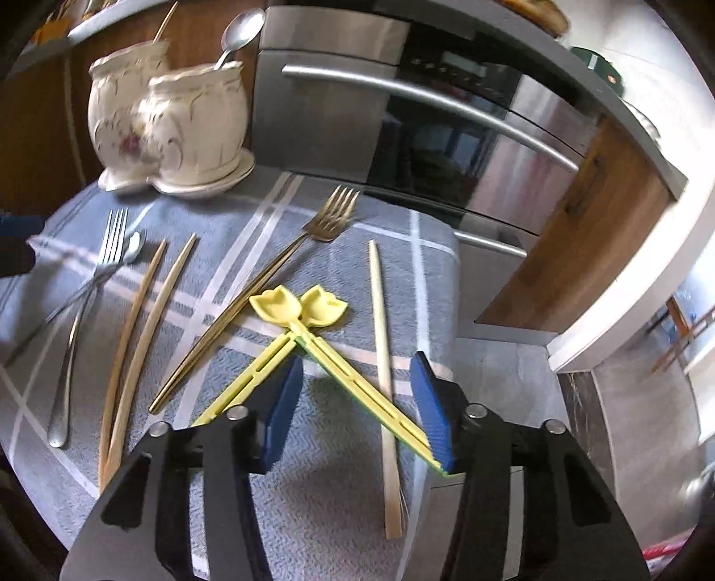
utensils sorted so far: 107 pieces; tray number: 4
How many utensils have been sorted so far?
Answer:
107 pieces
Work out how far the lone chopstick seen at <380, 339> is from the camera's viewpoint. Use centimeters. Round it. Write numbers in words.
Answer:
Fifteen centimetres.
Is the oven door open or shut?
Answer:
It is shut.
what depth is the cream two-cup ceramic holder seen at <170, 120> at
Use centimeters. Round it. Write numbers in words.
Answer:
Thirteen centimetres.
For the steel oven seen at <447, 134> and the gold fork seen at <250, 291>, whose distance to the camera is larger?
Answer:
The steel oven.
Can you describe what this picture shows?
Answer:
A robot gripper is over a table with a gray-blue striped cloth, where forks, chopsticks and yellow utensils are laid out near a cream ceramic holder, with a steel oven behind.
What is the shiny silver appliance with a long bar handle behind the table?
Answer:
It is a stainless steel oven.
